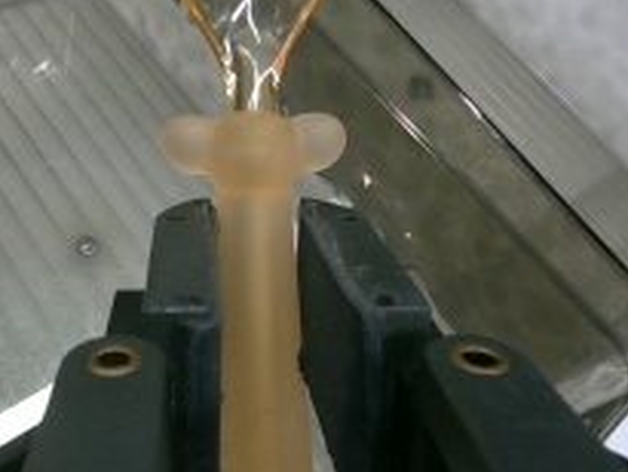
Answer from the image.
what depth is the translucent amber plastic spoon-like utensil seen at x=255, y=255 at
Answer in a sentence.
By my estimate, the translucent amber plastic spoon-like utensil seen at x=255, y=255 is 0.085 m from the camera.
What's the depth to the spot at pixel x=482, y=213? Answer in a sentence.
Relative to the camera, the spot at pixel x=482, y=213 sits at a depth of 0.191 m.
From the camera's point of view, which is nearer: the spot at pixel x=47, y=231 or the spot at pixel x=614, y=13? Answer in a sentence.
Measured from the camera, the closer of the spot at pixel x=47, y=231 and the spot at pixel x=614, y=13 is the spot at pixel x=47, y=231.
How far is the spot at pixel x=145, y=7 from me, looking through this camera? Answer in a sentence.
The spot at pixel x=145, y=7 lies at roughly 0.283 m from the camera.
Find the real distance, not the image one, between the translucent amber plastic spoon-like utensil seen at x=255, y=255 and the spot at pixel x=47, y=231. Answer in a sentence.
Measured in 3D, the distance from the translucent amber plastic spoon-like utensil seen at x=255, y=255 to the spot at pixel x=47, y=231 is 0.158 m.
